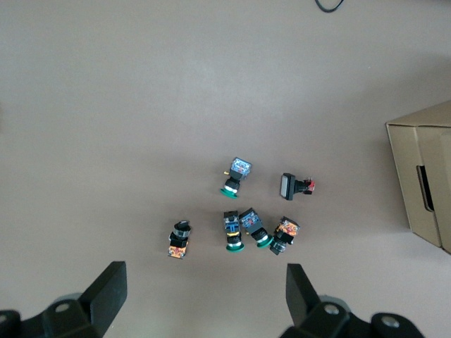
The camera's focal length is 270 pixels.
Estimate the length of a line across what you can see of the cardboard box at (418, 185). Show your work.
Real span ≈ 24.6 cm
Edges: (418, 111), (418, 235)
Apparent span = 235 - 111 = 124 px
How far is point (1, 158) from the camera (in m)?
0.556
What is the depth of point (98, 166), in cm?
55.7
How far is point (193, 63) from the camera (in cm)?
52.2
